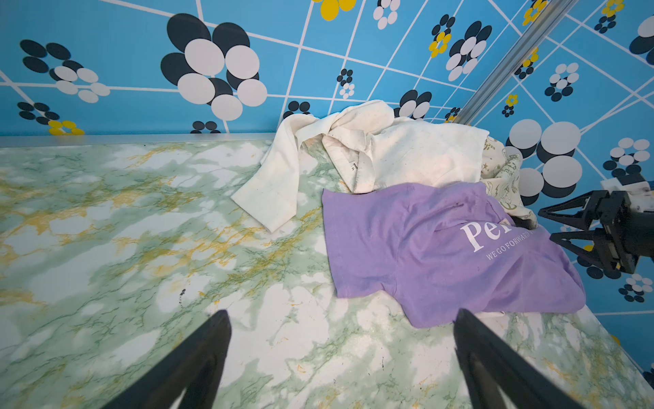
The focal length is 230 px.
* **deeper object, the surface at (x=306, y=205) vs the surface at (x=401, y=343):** The surface at (x=306, y=205).
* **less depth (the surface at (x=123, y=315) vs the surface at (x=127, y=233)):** The surface at (x=123, y=315).
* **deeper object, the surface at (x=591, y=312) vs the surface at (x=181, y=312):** The surface at (x=591, y=312).
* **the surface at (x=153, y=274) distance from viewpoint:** 29.7 centimeters.
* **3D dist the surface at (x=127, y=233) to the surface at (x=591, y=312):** 92.1 centimeters.
